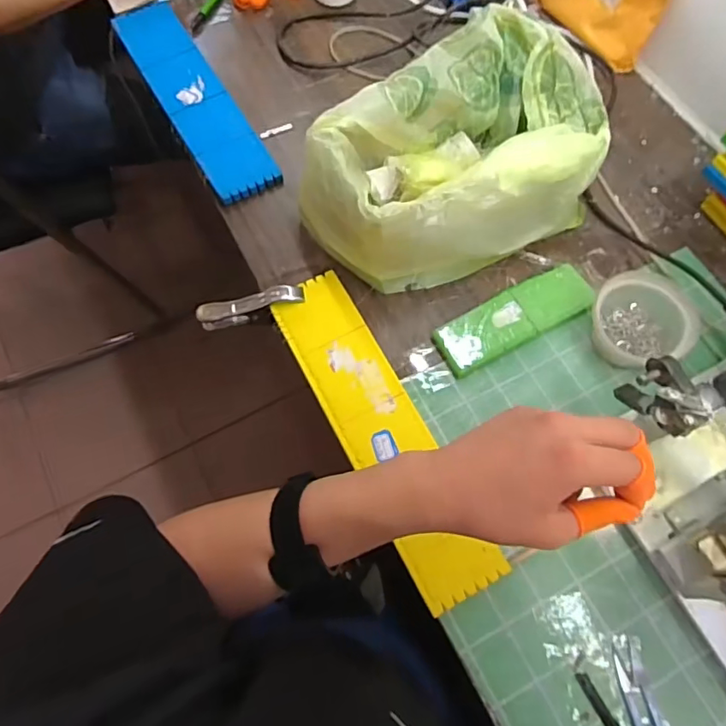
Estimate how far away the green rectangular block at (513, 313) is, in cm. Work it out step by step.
Edges: (442, 355), (584, 279)
True span ~ 17.3 cm
Apparent span = sqrt((584 - 442)**2 + (355 - 279)**2) = 161 px
Focal length ~ 540 px
Depth = focal length * true span / apparent span = 540 * 17.3 / 161 = 58.0 cm
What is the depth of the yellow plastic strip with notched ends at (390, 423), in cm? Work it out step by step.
Edges: (298, 283), (481, 590)
True span ~ 34.9 cm
Apparent span = sqrt((481 - 298)**2 + (590 - 283)**2) = 357 px
Depth = focal length * true span / apparent span = 540 * 34.9 / 357 = 52.8 cm
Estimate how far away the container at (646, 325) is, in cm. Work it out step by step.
Edges: (591, 320), (700, 321)
True span ~ 11.2 cm
Apparent span = sqrt((700 - 591)**2 + (321 - 320)**2) = 109 px
Depth = focal length * true span / apparent span = 540 * 11.2 / 109 = 55.5 cm
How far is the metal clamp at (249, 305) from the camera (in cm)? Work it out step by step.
Edges: (196, 319), (303, 292)
True span ~ 12.0 cm
Apparent span = sqrt((303 - 196)**2 + (319 - 292)**2) = 110 px
Depth = focal length * true span / apparent span = 540 * 12.0 / 110 = 58.9 cm
